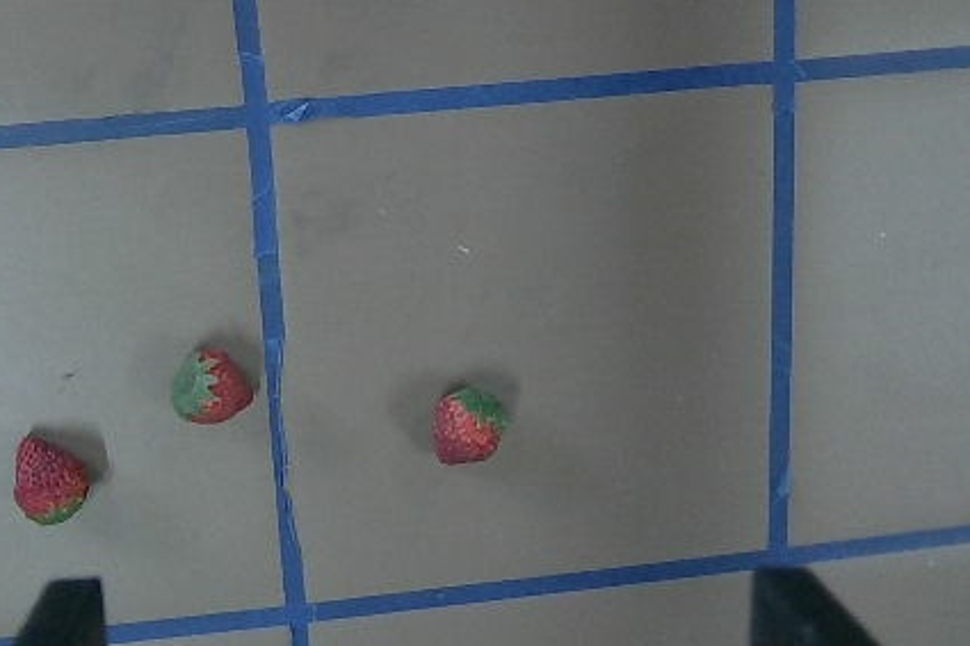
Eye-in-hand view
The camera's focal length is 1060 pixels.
- To grab the red strawberry @ column 51, row 480, do I steer left or right?
- Pretty sure it's left.
- Tell me how much farther the gripper must advance to line up with the red strawberry @ column 51, row 480. Measure in meters.
- Approximately 0.282 m.
